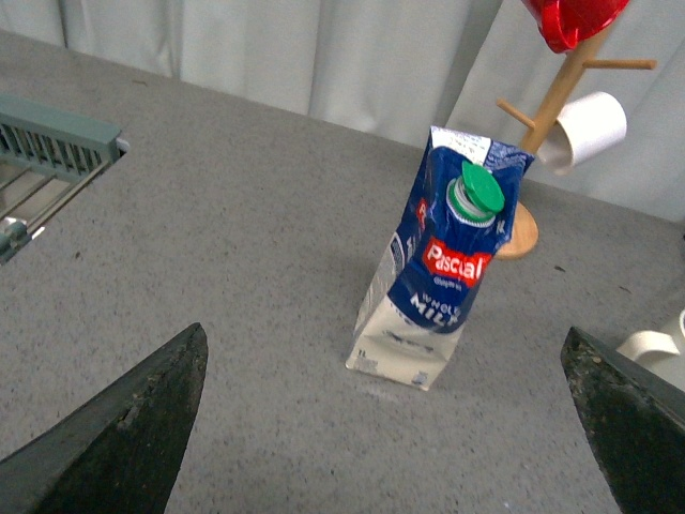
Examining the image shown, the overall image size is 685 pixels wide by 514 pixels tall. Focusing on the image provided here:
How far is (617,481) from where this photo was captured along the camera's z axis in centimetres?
8.4

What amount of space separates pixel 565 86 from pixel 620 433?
1.345 ft

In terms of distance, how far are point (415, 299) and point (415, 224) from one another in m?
0.047

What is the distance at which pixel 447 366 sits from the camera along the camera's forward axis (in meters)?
0.384

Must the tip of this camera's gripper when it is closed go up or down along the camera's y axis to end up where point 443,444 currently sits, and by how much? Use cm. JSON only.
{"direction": "down", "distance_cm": 12.0}

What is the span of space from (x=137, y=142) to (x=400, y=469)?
472 millimetres

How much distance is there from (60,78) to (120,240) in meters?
0.345

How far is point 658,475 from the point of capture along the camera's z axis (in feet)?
0.242

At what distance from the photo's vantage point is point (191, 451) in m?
0.296

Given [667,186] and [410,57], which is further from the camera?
[667,186]

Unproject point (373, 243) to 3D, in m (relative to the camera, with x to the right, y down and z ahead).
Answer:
(0.034, -0.023, 0.478)

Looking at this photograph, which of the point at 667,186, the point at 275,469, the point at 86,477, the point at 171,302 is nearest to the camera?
the point at 86,477

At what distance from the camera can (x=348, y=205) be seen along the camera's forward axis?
1.694 ft

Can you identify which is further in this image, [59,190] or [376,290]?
[59,190]

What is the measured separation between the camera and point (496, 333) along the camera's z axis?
0.422 meters

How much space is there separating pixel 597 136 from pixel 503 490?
13.89 inches

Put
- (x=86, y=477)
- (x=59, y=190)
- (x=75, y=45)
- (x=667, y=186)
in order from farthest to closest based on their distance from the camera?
(x=75, y=45), (x=667, y=186), (x=59, y=190), (x=86, y=477)

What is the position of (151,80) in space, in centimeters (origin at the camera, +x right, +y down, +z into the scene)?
(-28.5, -27.3, 63.3)

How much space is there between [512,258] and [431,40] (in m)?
0.289

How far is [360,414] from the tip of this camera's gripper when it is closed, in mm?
256

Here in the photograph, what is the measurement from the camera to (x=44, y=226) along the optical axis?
1.338 feet

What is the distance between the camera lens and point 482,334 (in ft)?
1.371

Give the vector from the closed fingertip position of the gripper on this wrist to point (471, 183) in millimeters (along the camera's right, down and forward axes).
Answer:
(61, -65, 130)

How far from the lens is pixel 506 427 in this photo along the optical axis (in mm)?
354

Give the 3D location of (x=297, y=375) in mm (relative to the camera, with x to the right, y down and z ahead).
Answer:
(-37, 91, 351)

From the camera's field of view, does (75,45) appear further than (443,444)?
Yes

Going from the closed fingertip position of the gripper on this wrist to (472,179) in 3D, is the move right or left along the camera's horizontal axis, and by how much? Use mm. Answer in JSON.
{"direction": "right", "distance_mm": 62}
